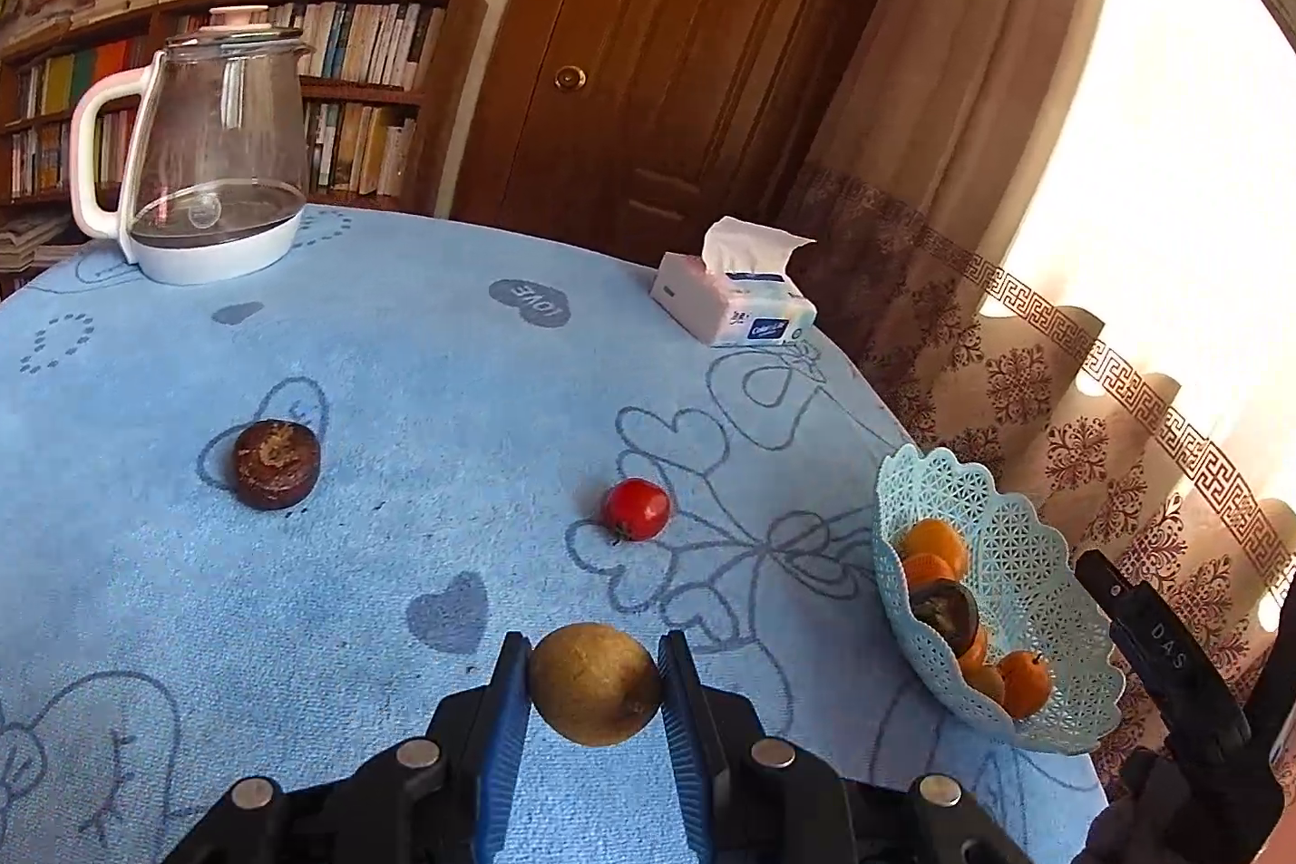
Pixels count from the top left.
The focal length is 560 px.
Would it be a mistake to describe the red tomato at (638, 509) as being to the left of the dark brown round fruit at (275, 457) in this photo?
yes
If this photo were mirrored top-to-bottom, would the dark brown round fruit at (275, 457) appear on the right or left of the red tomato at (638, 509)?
left
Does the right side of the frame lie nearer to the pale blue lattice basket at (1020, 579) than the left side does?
yes
